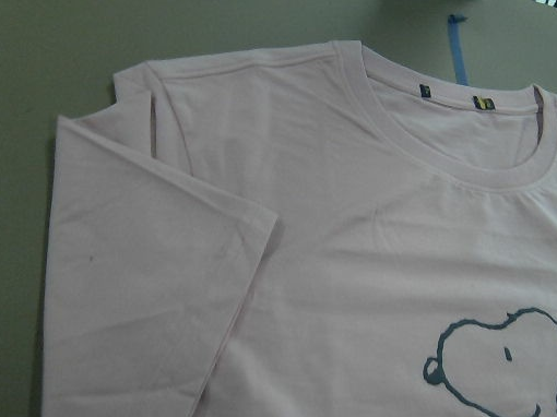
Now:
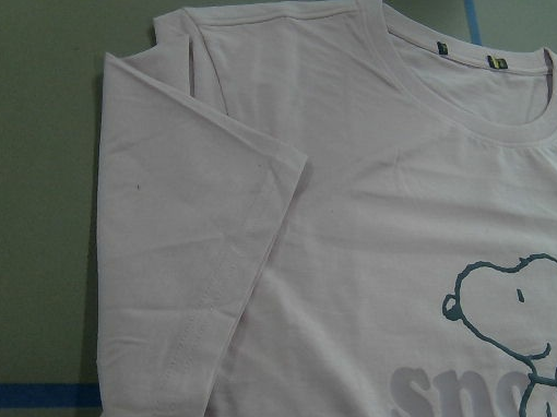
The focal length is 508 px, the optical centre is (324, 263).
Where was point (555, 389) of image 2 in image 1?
out of view
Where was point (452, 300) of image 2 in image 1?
[434, 363]
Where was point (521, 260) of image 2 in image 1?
[509, 315]
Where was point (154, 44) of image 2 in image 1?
[113, 102]
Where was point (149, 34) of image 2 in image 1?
[109, 91]
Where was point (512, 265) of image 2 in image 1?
[499, 322]
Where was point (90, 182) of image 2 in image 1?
[42, 255]
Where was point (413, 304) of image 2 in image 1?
[390, 370]
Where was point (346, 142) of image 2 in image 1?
[320, 196]
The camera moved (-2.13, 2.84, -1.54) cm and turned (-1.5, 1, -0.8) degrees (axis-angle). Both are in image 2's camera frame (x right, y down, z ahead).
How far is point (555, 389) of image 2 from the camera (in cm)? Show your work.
Match in image 1: out of view, so can't triangulate
Estimated depth ≈ 31.0 cm
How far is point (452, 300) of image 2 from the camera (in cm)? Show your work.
Match in image 1: (434, 363)
Lens distortion: small
Corrected for the turn = (434, 363) rotated by (1.5, -1, 0.8) degrees = (423, 350)
Parallax in y = 350 - 300 = 50 px
Pixels from centre = 350 - 263 = 87 px
Depth = (focal length · move down - pixels from centre · move ahead) / parallax = (508 · 2.84 - 87 · (-1.54)) / 50 = (1442.72 - (-133.98)) / 50 = 1576.7 / 50 = 31.5 cm
